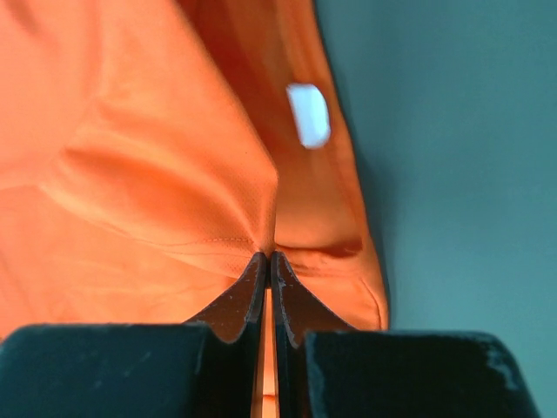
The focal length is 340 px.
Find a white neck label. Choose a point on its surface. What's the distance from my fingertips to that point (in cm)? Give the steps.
Where the fingertips would meet: pixel (269, 258), depth ≈ 14.9 cm
White neck label: pixel (306, 114), depth ≈ 14.7 cm
Forward = object depth − fingertip depth = 14.7 − 14.9 = -0.2 cm
Right of the fingertips ≈ 1.6 cm
Down from the fingertips ≈ -6.2 cm
Total distance = √(forward² + right² + down²) = √((-0.2)² + 1.6² + (-6.2)²) = 6.4 cm
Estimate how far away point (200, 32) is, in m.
0.15
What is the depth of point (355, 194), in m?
0.16
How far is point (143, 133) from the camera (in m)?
0.18
